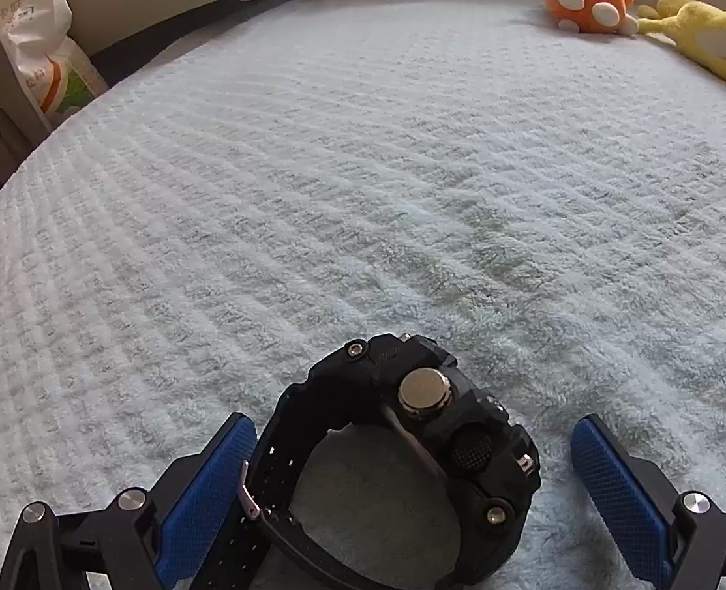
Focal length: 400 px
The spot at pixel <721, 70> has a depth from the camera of 27.7 cm.
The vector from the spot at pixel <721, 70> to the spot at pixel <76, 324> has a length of 64.9 cm.
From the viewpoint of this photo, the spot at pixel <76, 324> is 16.4 cm away.
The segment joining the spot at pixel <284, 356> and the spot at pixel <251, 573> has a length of 7.2 cm.
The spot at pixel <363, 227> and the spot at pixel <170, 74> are 45.4 cm apart.
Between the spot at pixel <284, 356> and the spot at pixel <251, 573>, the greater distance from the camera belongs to the spot at pixel <284, 356>.
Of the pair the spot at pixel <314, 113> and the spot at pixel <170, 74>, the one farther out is the spot at pixel <170, 74>.
